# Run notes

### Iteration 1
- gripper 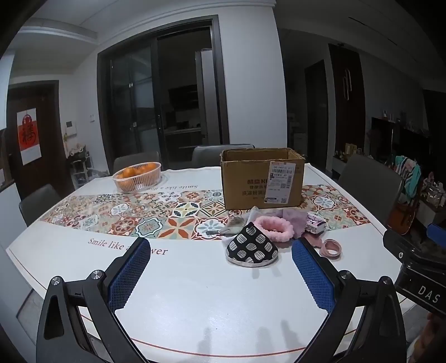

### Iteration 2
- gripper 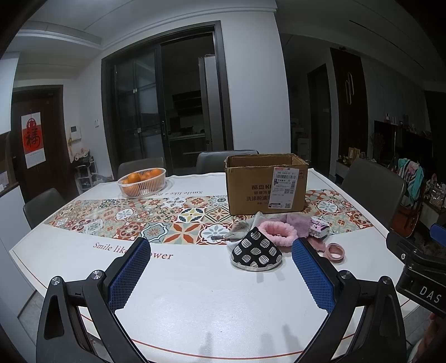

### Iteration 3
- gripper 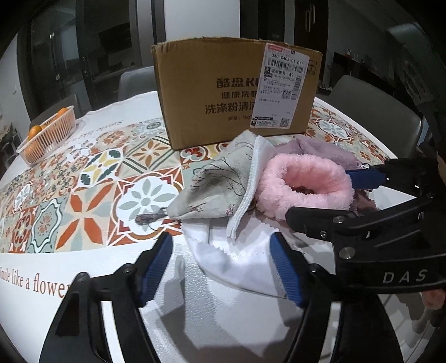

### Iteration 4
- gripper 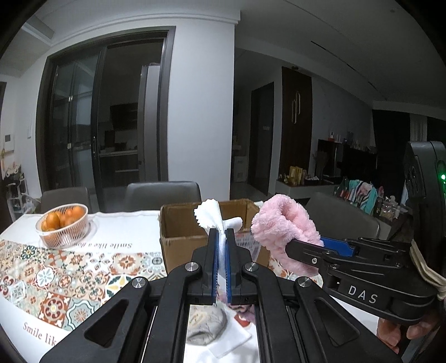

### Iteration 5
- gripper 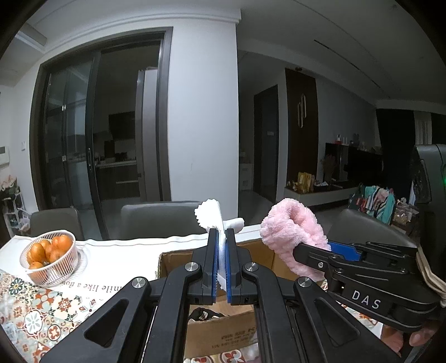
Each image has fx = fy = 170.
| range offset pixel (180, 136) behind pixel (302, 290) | 121cm |
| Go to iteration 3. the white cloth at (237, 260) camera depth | 13cm |
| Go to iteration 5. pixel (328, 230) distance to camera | 184cm |
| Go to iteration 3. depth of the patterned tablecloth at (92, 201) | 17cm |
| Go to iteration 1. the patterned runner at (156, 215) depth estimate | 51cm |
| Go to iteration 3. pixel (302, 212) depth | 10cm |
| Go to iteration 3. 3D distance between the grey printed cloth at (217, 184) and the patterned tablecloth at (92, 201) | 17cm |
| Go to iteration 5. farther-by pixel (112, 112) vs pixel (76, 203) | 140cm |
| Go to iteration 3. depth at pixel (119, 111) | 41cm |
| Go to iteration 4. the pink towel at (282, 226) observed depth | 14cm |
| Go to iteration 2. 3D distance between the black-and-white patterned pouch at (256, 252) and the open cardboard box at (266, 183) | 21cm |
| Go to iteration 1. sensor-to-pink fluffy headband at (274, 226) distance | 35cm |
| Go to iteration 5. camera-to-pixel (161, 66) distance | 107cm |
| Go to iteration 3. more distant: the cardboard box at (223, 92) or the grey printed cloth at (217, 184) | The cardboard box |
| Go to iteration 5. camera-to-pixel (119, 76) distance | 218cm |
